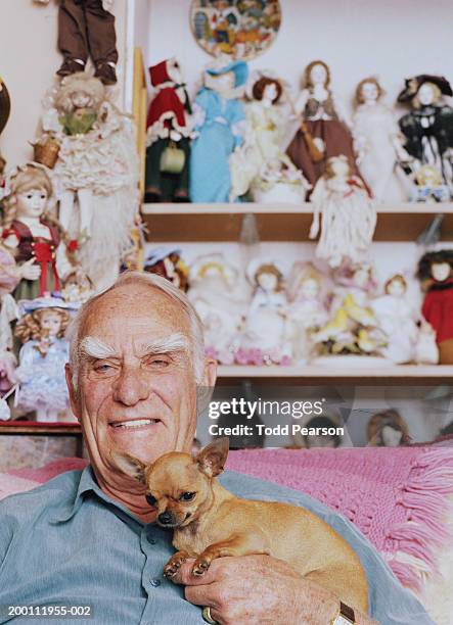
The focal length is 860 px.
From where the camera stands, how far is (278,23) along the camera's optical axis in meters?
2.55

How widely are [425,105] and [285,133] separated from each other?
1.29 ft

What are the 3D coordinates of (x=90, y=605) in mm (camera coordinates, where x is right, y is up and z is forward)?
(-137, -294, 867)

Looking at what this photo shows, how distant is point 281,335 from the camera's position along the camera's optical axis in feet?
7.42

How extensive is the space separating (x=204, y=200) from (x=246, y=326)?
1.16ft

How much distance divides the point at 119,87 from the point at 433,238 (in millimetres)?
961

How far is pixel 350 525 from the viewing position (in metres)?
0.98

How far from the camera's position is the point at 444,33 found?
2547 mm

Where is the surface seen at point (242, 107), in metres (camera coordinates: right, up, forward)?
(0.05, 0.57, 2.41)

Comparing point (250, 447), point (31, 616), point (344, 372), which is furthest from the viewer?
point (344, 372)

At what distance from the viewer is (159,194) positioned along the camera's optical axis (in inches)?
90.2

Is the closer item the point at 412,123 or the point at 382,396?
the point at 382,396

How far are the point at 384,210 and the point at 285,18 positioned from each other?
0.73m

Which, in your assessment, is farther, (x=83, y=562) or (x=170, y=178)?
(x=170, y=178)

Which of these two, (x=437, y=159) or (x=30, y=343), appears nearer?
(x=30, y=343)

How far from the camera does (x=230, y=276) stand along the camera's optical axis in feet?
7.76

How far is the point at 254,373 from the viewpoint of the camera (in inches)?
84.3

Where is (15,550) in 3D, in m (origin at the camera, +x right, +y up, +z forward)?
(-0.23, -0.26, 0.93)

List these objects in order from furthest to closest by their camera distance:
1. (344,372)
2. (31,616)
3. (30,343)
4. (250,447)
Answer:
(344,372) > (30,343) > (250,447) > (31,616)

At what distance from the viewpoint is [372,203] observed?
2.22 metres

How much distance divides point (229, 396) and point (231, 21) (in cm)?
142

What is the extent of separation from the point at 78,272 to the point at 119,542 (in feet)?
3.02

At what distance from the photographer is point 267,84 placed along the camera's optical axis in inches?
94.3
